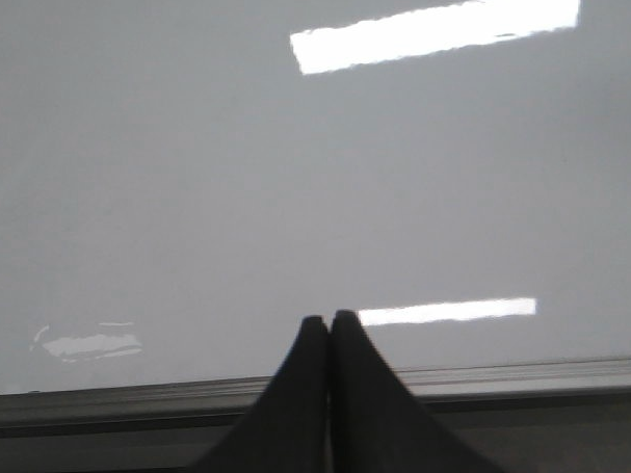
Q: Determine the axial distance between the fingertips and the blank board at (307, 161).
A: About 9.8 inches
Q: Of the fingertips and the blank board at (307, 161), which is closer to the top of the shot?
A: The blank board at (307, 161)
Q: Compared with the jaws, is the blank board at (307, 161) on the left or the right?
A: Left
